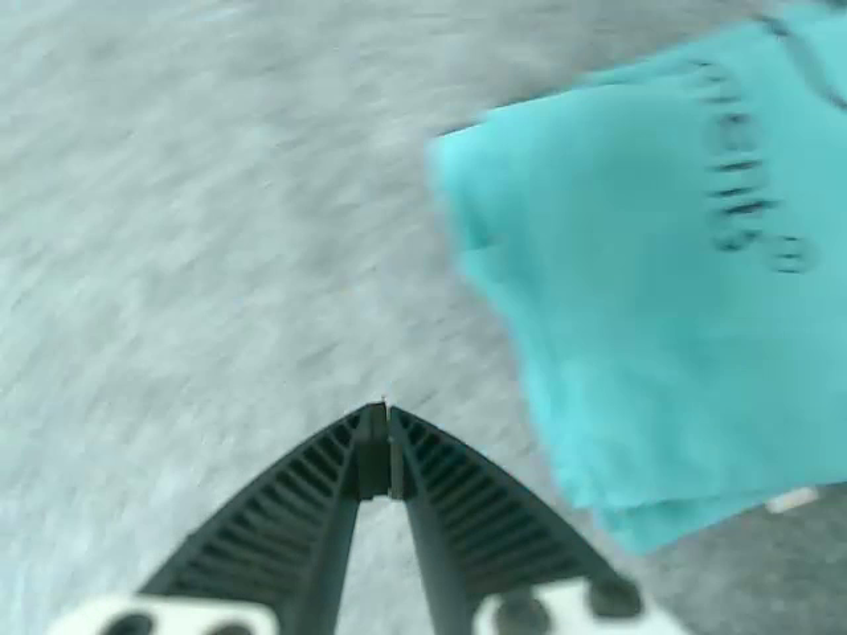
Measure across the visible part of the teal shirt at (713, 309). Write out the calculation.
True size ≈ 14.7 cm
Opposite edges: (628, 65), (778, 493)
Size in pixels = √((778 − 628)² + (493 − 65)²) = 454 px
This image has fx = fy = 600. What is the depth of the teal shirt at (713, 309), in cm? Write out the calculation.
Distance = focal length × true size ÷ size in pixels = 600 × 14.7 ÷ 454 = 19.4 cm
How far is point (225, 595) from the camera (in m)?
0.079
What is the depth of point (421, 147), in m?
0.219
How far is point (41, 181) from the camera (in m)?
0.247
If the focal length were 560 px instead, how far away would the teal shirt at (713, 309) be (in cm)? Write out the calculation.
Distance = focal length × true size ÷ size in pixels = 560 × 14.7 ÷ 454 = 18.1 cm
